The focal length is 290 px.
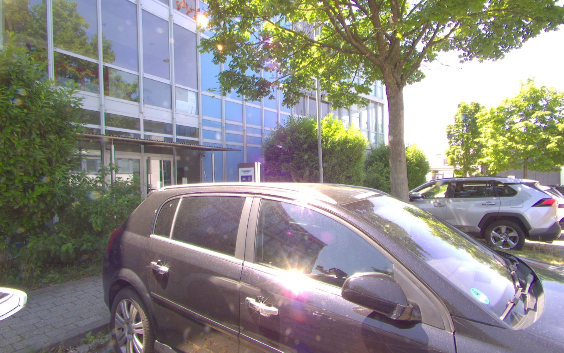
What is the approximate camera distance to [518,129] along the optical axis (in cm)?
1903

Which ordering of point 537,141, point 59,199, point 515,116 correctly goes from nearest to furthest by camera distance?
1. point 59,199
2. point 515,116
3. point 537,141

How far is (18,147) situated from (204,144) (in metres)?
7.95

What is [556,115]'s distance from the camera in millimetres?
19005

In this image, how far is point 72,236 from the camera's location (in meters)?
4.86

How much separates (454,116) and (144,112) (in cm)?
2610

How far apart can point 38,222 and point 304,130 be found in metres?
8.44

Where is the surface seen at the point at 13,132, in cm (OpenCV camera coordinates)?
(-365, -65, 391)

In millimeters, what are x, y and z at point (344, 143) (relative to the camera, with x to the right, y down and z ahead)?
(2516, -1483, 11645)

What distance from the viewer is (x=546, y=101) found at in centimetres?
1916

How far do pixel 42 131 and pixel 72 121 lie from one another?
0.76 m

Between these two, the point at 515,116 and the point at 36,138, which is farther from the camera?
the point at 515,116

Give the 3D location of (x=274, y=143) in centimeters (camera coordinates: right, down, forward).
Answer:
(-32, -145, 1142)

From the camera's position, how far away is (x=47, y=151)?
13.7 feet

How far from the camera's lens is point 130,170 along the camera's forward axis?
13.7 m

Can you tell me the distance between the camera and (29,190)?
4054mm

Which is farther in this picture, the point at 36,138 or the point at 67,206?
the point at 67,206

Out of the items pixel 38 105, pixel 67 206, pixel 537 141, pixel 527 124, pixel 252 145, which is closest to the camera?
pixel 38 105

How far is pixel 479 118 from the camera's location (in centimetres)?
2207

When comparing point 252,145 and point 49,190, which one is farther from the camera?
point 252,145

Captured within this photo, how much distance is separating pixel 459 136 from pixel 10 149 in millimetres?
28695

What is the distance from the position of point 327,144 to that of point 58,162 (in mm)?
8050

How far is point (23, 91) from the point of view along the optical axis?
4.06 m
